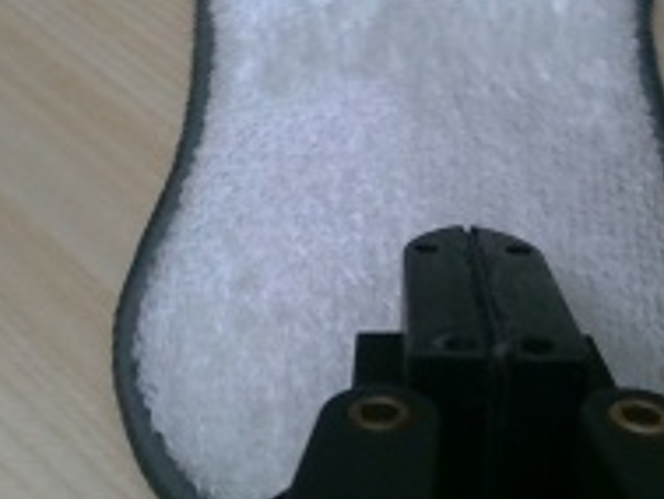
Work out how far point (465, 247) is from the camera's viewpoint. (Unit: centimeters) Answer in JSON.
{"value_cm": 10.1}
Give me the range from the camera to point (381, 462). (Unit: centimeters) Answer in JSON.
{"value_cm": 6.4}
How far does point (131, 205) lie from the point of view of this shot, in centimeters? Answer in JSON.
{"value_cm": 15.0}
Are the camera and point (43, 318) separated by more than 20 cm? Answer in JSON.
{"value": false}
